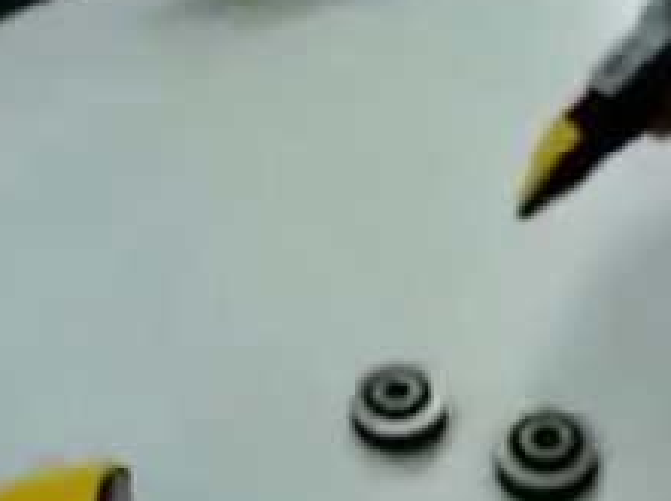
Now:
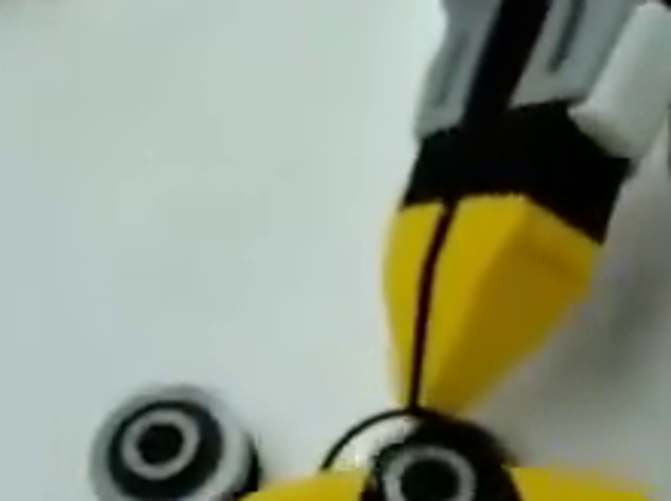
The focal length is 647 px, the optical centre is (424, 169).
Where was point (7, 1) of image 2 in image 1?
[228, 25]
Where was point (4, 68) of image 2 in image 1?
[240, 96]
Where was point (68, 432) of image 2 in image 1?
[322, 377]
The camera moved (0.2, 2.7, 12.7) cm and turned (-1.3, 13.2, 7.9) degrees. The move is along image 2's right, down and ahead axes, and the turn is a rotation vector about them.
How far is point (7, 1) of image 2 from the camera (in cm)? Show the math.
Match in image 1: (228, 25)
Lens distortion: too large to triangulate
Depth by eye ≈ 57.2 cm
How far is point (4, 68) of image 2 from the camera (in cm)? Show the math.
Match in image 1: (240, 96)
Lens distortion: too large to triangulate
Depth by eye ≈ 40.6 cm
